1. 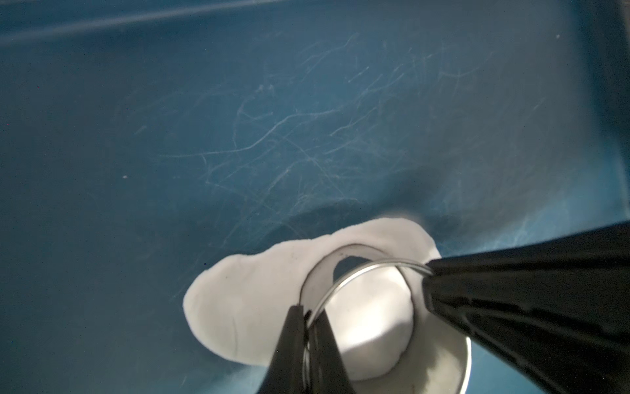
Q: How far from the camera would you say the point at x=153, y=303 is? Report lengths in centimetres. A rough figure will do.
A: 13 cm
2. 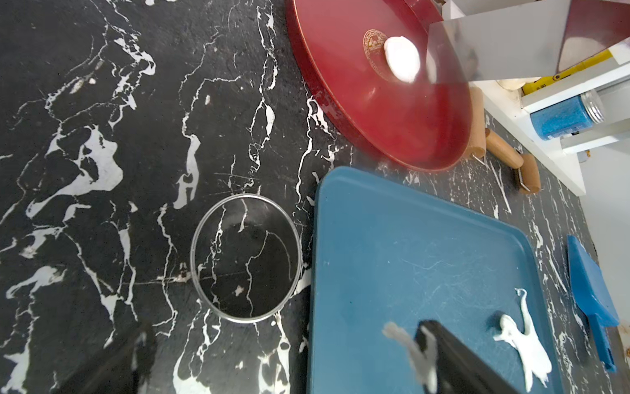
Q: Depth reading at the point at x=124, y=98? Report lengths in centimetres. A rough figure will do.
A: 17 cm
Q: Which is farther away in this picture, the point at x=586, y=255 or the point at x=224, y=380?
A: the point at x=586, y=255
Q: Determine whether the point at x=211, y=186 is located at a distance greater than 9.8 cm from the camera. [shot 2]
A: yep
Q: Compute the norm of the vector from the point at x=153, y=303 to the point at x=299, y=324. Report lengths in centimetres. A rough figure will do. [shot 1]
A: 10 cm
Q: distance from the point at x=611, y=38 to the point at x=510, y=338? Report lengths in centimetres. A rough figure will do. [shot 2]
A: 30 cm
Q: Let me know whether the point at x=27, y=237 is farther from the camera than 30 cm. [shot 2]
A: nope
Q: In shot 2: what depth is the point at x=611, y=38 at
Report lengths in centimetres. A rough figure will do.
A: 27 cm
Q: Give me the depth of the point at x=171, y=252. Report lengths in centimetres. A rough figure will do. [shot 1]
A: 13 cm
